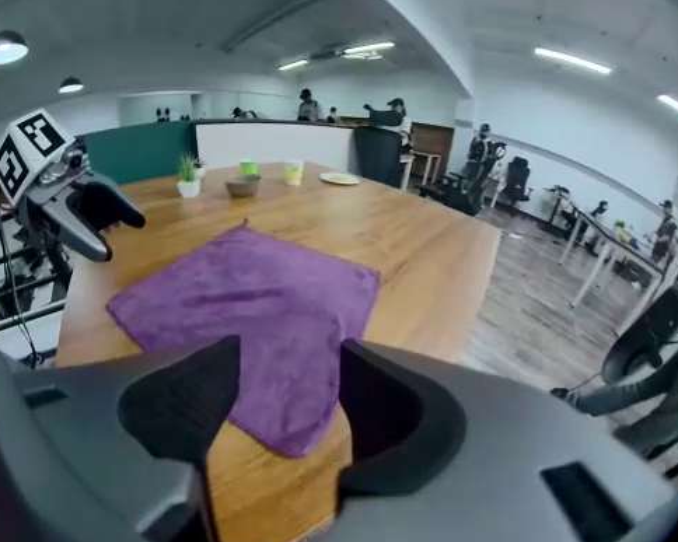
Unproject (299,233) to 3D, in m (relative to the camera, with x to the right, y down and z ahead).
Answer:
(-0.079, -0.075, 0.414)

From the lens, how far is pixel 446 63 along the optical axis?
6.480ft

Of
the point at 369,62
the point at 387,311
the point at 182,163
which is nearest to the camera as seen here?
the point at 387,311

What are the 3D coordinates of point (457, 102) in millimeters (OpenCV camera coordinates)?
(2702, -3355, 3489)

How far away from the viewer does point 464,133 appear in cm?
372.5

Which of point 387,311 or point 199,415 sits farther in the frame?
point 387,311

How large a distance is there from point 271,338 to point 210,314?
80 mm

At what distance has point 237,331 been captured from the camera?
216 mm

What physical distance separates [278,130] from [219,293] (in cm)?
98.1

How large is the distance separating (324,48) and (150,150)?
560.3 centimetres

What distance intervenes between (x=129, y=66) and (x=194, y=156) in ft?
17.390

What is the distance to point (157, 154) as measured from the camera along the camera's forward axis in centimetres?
56.6

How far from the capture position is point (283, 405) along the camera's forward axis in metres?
0.171

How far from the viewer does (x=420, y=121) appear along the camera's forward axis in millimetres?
4076

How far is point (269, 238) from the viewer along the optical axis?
37.9 cm

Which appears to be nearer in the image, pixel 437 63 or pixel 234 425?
pixel 234 425

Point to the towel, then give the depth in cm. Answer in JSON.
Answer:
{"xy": [240, 296], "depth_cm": 25.5}

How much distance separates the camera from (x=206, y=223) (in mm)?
381
